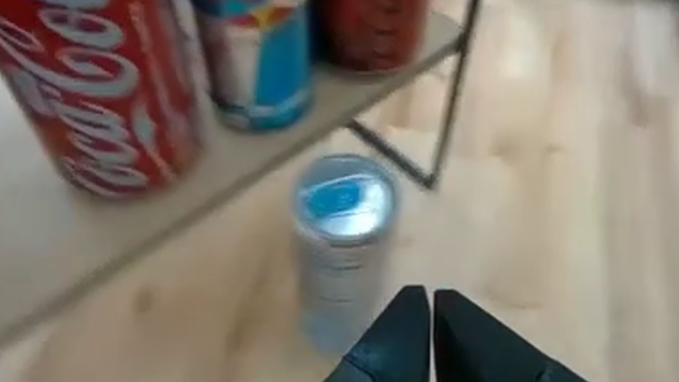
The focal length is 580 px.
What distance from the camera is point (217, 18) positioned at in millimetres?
227

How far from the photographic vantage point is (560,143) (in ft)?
1.564

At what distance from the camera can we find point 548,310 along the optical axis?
378 millimetres

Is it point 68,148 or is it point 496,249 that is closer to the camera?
point 68,148

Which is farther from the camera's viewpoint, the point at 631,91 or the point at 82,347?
the point at 631,91

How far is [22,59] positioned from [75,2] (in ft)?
0.095

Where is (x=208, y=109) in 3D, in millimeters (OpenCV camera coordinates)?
(-61, -38, 277)

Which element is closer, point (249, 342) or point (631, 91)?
point (249, 342)

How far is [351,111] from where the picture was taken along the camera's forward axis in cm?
29.3

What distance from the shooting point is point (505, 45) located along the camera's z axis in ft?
1.818

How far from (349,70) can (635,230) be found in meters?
0.267

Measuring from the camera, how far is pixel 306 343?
1.189 feet

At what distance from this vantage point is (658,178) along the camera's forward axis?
0.453 m

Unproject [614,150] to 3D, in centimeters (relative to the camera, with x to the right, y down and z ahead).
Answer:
(23.2, -3.5, 47.2)

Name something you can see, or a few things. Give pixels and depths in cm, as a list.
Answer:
- slim can [340,242]: 25.8 cm

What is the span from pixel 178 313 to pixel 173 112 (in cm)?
18.8

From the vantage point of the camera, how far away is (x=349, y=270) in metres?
0.276

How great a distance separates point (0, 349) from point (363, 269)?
151 mm
